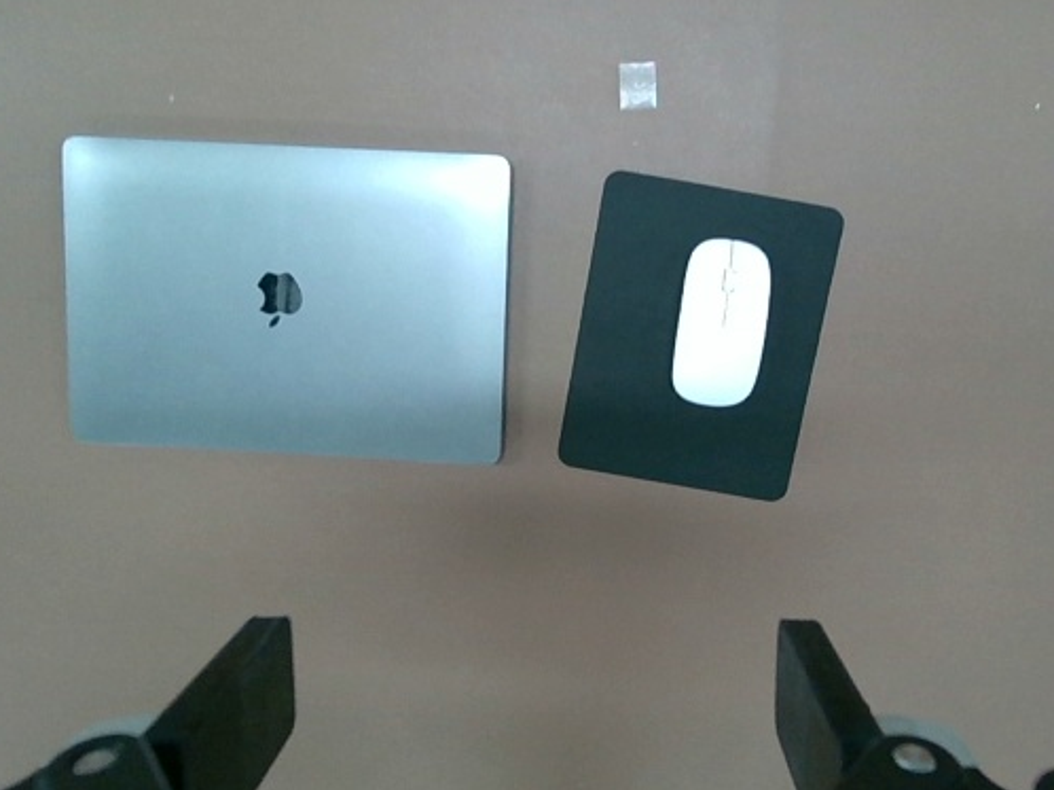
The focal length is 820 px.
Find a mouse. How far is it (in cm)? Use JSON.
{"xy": [722, 322], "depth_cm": 56.3}
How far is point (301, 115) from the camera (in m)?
0.553
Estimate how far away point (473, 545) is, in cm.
58.7
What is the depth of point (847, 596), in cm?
58.5
